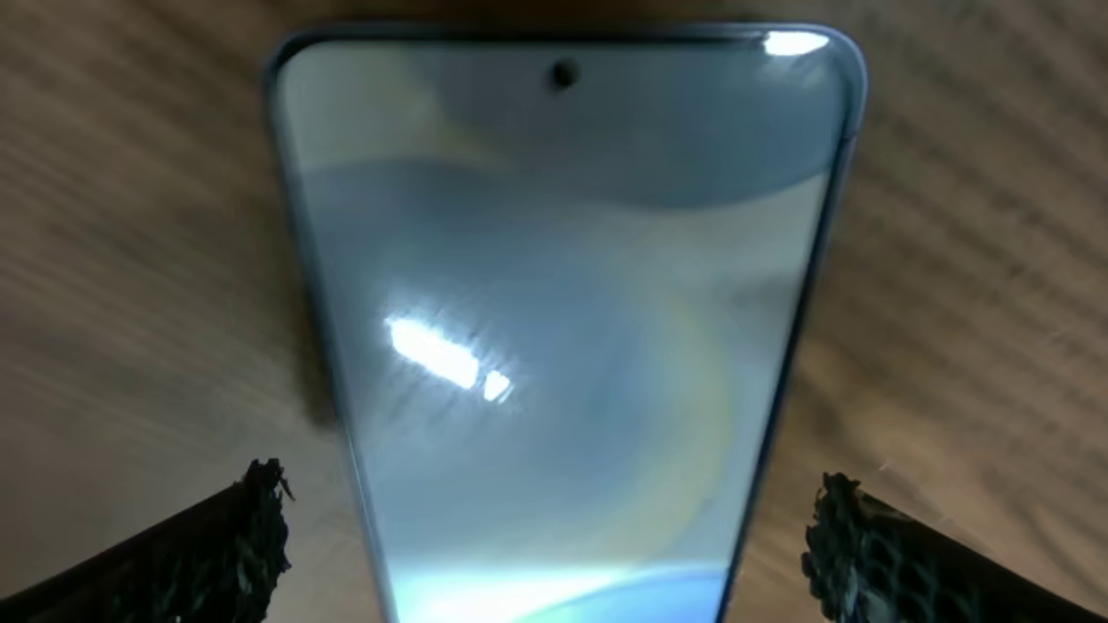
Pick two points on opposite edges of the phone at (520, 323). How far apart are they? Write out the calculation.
Real size ≈ 8.1 cm
Opposite edges: (317, 323), (798, 323)
Size in pixels = 798 − 317 = 481 px
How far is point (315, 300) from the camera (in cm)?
9.2
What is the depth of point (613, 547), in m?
0.116
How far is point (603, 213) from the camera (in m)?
0.083
